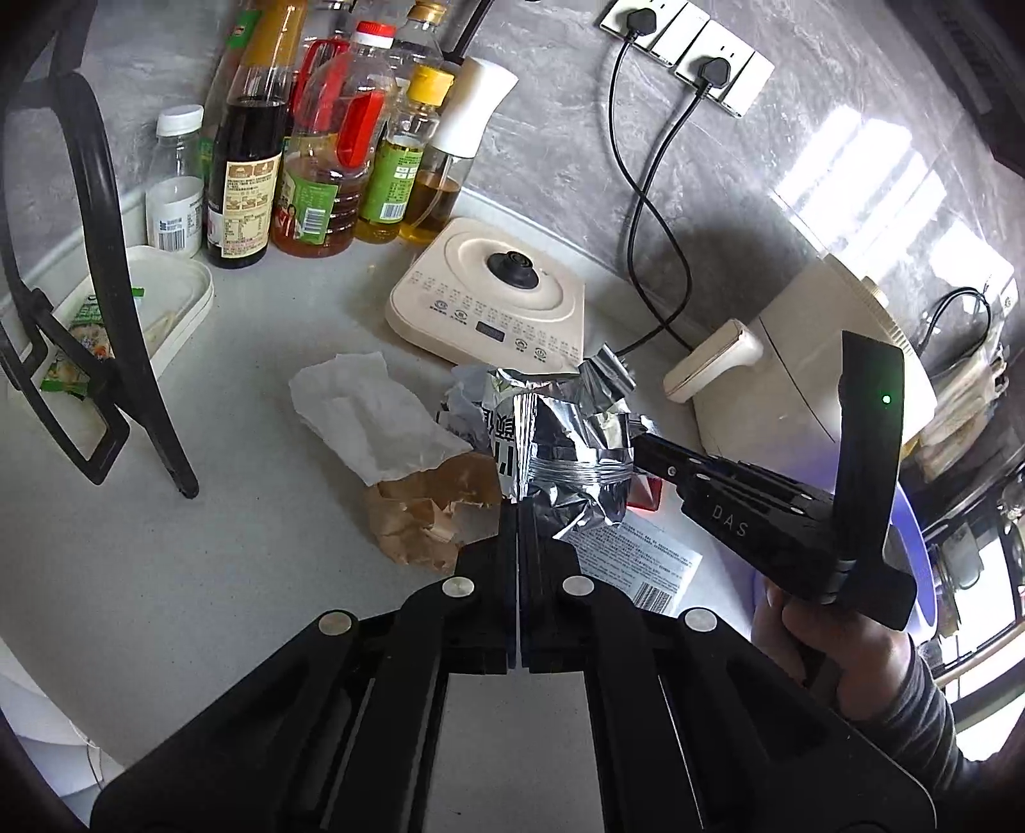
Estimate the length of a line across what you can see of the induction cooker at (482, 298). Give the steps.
True size ≈ 17.3 cm
Opposite edges: (410, 266), (584, 344)
Apparent size = √((584 - 410)² + (344 - 266)²) = 191 px
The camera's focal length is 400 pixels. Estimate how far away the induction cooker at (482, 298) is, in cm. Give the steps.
Depth = focal length · true size / apparent size = 400 · 17.3 / 191 = 36.2 cm
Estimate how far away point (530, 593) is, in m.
0.083
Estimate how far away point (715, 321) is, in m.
0.481
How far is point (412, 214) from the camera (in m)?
0.369
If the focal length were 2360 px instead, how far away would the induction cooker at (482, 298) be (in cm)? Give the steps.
Depth = focal length · true size / apparent size = 2360 · 17.3 / 191 = 213.8 cm
